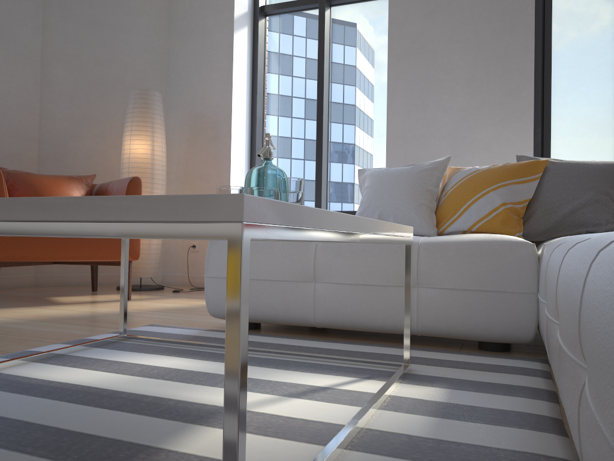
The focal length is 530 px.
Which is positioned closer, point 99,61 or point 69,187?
point 69,187

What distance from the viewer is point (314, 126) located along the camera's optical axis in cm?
463

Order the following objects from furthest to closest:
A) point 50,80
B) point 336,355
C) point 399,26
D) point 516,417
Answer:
point 50,80 → point 399,26 → point 336,355 → point 516,417

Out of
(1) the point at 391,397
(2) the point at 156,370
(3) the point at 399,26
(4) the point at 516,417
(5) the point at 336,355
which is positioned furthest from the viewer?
(3) the point at 399,26

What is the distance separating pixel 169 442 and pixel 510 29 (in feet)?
11.7

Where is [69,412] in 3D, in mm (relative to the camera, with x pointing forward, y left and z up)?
(1151, 515, -394)

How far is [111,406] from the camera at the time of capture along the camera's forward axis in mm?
1198

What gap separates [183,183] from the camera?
4553 millimetres

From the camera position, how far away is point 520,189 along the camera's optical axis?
8.13 ft

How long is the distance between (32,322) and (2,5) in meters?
2.73

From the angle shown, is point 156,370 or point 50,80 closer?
point 156,370

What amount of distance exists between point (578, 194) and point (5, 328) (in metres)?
2.58

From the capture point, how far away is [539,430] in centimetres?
110

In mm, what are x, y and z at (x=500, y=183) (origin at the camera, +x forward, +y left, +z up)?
(2487, -907, 217)

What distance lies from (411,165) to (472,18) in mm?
1533

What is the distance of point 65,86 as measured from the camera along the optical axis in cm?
432

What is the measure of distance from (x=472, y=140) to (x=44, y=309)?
290 cm

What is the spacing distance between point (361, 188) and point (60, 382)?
197cm

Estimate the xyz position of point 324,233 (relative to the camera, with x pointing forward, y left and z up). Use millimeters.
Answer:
(867, -28, -5)

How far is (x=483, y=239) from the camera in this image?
1952mm

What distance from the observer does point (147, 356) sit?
1713mm

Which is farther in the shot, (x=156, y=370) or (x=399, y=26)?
(x=399, y=26)

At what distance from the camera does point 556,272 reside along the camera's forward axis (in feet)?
3.68
